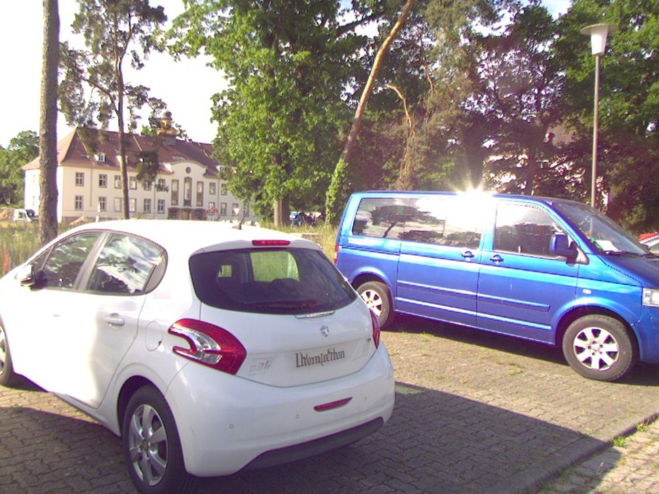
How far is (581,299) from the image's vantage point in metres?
6.99

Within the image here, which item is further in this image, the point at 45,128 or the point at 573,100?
the point at 573,100

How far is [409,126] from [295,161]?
305 inches

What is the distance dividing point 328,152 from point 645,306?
111ft

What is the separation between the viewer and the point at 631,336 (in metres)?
6.72

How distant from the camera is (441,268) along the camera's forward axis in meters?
8.09

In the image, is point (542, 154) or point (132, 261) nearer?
point (132, 261)

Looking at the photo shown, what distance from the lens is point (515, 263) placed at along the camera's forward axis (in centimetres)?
749

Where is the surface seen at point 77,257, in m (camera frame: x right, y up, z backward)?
(-1.81, -0.08, -4.16)

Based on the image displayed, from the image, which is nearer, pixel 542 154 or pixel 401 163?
pixel 401 163

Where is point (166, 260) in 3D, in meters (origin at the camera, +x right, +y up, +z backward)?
(-0.97, -0.08, -3.49)

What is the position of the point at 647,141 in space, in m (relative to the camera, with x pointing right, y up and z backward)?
(20.56, 6.76, -43.00)

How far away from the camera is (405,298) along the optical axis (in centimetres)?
846

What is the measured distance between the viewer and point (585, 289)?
6966 millimetres

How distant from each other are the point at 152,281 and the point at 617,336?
5.31 metres

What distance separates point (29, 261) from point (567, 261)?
5573 mm

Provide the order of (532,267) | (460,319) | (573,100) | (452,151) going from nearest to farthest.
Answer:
(532,267) < (460,319) < (573,100) < (452,151)

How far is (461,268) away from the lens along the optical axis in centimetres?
791

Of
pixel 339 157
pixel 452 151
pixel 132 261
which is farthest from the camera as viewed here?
pixel 452 151

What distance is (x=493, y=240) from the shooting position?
769cm

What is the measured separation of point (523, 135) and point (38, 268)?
4760 cm

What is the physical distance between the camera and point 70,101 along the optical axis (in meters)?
47.2

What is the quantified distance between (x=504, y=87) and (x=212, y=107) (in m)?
32.5
